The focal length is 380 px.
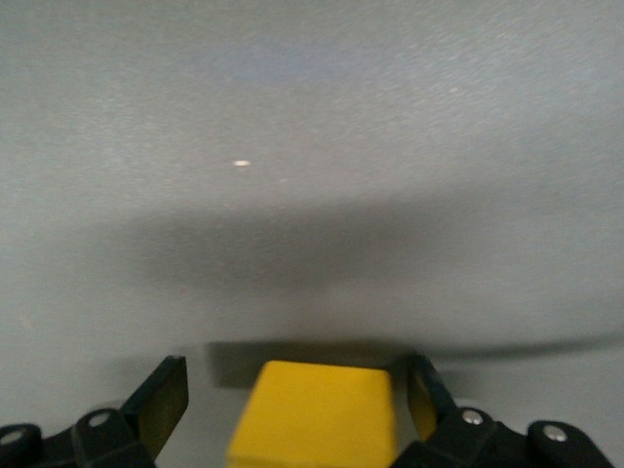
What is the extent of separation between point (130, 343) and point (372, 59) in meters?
0.15

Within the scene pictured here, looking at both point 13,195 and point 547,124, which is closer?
point 547,124

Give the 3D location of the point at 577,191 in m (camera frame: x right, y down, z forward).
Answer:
(0.088, -0.015, 0.124)

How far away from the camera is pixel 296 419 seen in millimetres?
114

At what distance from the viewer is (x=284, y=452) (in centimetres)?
10.2

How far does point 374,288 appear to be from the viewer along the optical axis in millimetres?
140

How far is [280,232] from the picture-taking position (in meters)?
0.14

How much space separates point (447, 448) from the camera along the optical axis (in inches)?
3.48

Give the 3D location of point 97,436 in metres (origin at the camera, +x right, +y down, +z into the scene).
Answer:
(-0.057, 0.052, 0.097)

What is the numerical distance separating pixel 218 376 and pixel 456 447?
0.328 ft

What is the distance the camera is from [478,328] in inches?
5.46

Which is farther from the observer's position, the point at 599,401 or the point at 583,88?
the point at 599,401

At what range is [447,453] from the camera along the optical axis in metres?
0.09

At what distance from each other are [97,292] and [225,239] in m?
0.06

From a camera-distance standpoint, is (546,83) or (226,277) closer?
(546,83)

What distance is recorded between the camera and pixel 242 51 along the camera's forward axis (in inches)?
5.06

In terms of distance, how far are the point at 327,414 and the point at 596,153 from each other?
0.12 meters

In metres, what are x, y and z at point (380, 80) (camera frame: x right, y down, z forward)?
(0.022, -0.052, 0.125)

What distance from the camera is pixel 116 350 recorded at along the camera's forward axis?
0.16 m

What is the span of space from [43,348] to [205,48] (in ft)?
0.48

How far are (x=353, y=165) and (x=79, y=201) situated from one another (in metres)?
0.11
